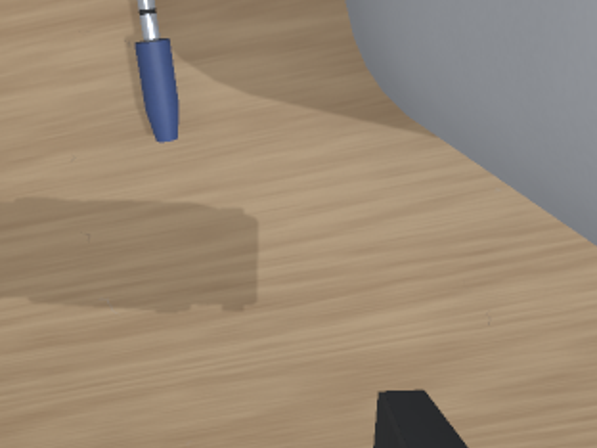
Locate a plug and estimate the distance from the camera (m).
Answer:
[155,64], 0.129 m

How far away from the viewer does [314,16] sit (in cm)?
13.7

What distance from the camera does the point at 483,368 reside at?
176 mm

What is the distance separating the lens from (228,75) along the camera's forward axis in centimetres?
13.9

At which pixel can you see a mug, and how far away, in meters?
(553, 20), 0.056 meters

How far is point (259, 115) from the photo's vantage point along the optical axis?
0.143m

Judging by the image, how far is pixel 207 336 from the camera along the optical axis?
162 millimetres

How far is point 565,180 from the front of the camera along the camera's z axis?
6.6 cm
